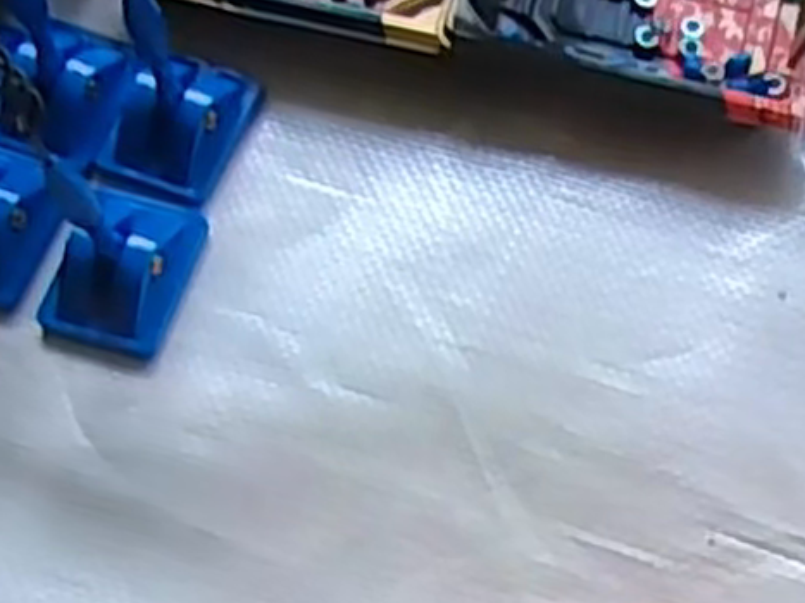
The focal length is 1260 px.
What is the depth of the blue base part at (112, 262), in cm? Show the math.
Edge pixels: (146, 197), (100, 353)
Physical span ~ 4.4 cm
Span in the image = sqrt((146 - 100)**2 + (353 - 197)**2) = 163 px
Depth = focal length * physical span / span in the image = 1260 * 4.4 / 163 = 34.0 cm
